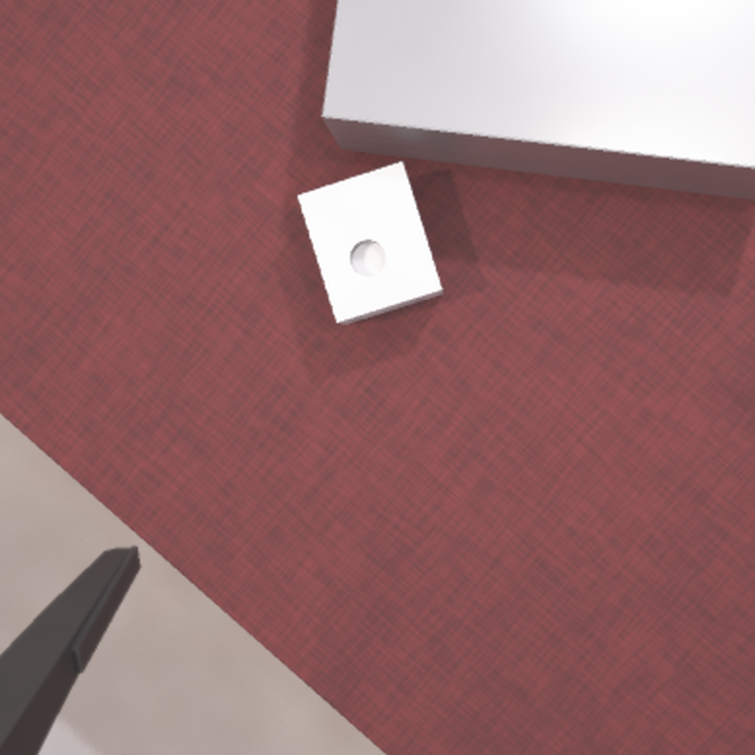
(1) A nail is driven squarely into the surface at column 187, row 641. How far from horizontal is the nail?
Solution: 0°
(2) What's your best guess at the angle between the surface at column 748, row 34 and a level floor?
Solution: 0°
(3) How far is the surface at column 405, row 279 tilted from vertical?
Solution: 90°
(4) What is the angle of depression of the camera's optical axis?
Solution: 83°
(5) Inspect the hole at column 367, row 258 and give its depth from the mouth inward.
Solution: 1 centimeter
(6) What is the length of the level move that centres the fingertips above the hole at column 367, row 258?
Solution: 8 centimeters
